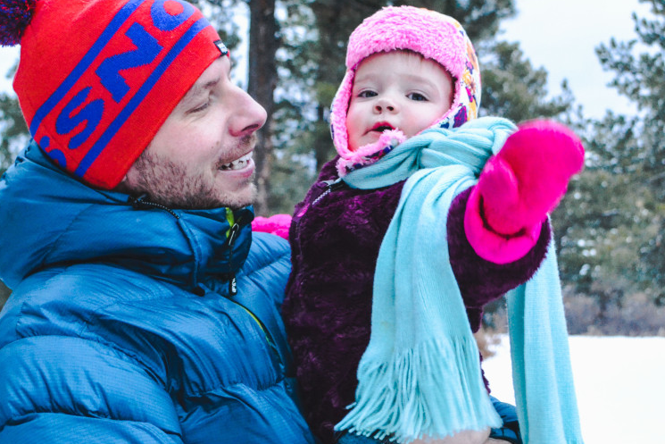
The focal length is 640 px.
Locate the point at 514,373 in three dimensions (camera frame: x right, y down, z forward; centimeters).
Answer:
(38, 31, 130)

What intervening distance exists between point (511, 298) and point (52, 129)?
106cm

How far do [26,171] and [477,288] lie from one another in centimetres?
98

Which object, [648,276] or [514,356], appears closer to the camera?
[514,356]

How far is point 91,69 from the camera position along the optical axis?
55.8 inches

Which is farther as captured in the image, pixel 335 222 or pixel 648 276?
pixel 648 276

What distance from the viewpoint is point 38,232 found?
4.31 ft

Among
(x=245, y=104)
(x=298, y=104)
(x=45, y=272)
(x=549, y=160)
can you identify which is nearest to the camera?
(x=549, y=160)

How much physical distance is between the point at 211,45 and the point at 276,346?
0.72 metres

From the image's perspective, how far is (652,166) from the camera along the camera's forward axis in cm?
1474

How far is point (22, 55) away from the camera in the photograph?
150 cm

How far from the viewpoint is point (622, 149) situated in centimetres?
1507

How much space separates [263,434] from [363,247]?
17.0 inches

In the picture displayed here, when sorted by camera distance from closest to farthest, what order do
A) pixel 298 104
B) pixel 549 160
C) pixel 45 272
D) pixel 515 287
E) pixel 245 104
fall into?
1. pixel 549 160
2. pixel 515 287
3. pixel 45 272
4. pixel 245 104
5. pixel 298 104

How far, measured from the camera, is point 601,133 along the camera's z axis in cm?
1535

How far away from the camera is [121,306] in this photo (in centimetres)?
122

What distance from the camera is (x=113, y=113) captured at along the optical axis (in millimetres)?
1436

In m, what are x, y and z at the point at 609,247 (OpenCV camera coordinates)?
(6.90, 0.65, 15.52)

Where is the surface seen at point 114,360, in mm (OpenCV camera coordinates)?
(-375, 239, 1122)

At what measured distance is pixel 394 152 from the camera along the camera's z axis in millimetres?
1474

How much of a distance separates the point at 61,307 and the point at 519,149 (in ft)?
2.75

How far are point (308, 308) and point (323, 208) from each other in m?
0.25

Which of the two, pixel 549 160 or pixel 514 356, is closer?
pixel 549 160
